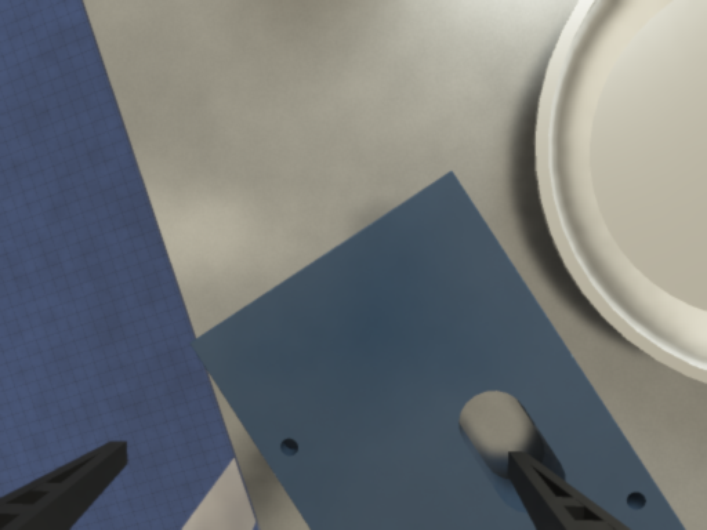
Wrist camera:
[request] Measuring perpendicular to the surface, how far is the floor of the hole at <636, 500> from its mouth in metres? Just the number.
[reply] 0.006
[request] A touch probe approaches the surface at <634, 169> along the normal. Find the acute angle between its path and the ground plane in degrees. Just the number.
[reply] 90
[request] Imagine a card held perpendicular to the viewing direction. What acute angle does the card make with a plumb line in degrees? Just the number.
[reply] 84
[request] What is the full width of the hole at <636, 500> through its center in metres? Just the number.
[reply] 0.006
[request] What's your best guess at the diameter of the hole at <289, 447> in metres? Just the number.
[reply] 0.006
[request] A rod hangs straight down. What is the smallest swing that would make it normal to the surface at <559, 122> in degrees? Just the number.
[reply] 32
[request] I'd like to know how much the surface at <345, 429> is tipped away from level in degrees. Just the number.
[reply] 0
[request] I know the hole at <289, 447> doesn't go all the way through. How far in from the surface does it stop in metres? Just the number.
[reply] 0.005
